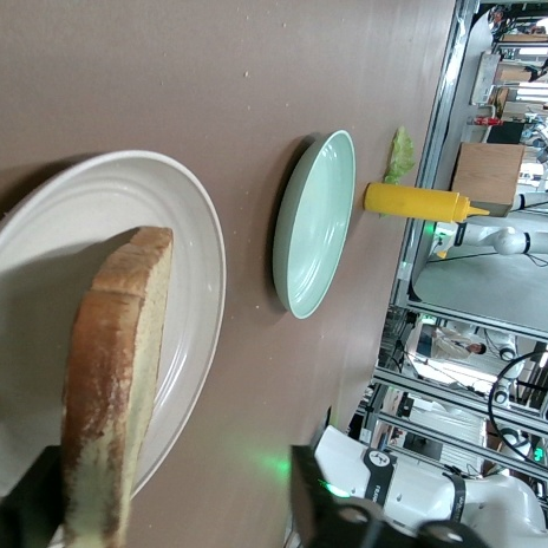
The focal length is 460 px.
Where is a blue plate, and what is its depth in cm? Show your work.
Position in the image: (317, 203)
Endpoints: (290, 311), (335, 132)
Span in pixels = sqrt((335 - 290)**2 + (311 - 132)**2) = 185 px
True span ~ 19.1 cm
Depth = focal length * true span / span in pixels = 460 * 19.1 / 185 = 47.5 cm
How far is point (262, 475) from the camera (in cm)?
63.1
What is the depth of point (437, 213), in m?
0.72
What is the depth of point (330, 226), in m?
0.57
